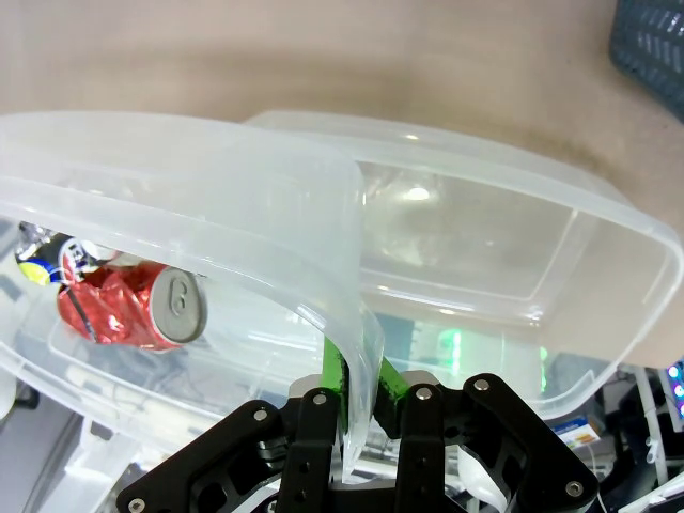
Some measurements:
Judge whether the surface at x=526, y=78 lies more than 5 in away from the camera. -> yes
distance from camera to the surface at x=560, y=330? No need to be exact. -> around 35 cm
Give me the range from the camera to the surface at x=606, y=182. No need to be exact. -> around 25 cm
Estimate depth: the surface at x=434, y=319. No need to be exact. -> around 37 cm
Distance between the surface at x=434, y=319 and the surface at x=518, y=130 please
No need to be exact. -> around 20 cm
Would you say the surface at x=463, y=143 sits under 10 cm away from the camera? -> no
